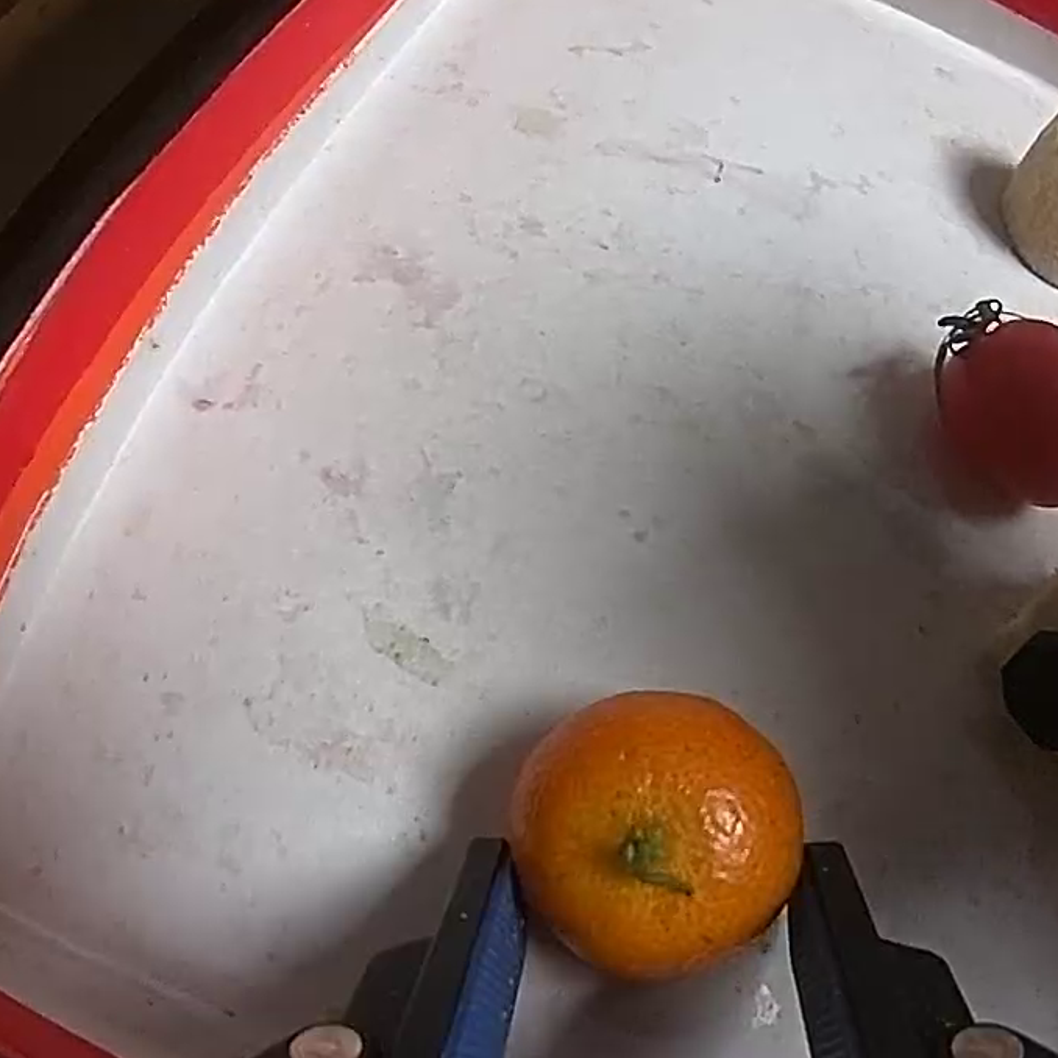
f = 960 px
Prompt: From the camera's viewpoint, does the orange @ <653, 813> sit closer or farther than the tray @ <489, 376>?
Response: Closer

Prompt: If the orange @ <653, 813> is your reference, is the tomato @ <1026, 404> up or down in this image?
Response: Up

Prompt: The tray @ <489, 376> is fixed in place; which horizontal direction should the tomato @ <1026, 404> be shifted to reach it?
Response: Left

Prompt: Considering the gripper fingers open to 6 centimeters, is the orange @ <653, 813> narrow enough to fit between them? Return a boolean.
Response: True

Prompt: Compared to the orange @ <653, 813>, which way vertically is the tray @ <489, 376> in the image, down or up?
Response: Up

